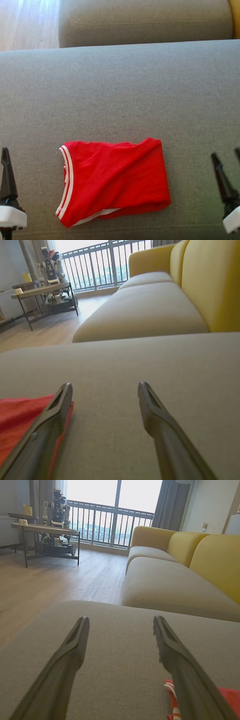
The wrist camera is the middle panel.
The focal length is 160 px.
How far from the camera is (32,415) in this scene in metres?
0.207

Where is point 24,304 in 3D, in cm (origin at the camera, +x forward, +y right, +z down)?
(252.5, -155.4, -91.0)

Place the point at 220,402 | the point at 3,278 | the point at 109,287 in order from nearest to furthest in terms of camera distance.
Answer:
the point at 220,402
the point at 3,278
the point at 109,287

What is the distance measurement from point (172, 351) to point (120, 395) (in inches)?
6.76

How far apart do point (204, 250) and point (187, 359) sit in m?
0.690

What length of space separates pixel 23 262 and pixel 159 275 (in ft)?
8.621

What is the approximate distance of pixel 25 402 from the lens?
219mm

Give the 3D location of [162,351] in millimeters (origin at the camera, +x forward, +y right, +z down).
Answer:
(382, 94, -19)

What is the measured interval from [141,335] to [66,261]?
3564mm

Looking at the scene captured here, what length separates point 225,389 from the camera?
0.842ft

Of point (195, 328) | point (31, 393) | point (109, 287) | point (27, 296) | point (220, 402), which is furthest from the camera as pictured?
point (109, 287)

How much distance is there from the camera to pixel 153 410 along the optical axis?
87mm

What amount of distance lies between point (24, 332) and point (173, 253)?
201.2 cm

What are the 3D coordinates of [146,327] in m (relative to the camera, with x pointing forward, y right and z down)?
(0.685, 0.106, -0.129)

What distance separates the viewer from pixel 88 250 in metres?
3.224

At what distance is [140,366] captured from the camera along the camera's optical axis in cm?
33.6

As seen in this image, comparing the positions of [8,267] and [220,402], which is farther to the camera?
[8,267]

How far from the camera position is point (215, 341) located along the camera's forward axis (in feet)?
1.291

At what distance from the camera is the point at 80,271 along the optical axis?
3445 millimetres

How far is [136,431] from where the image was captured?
220mm

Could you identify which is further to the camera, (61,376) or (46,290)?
(46,290)

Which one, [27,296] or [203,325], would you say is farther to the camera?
[27,296]

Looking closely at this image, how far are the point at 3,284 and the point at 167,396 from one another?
3.297 m
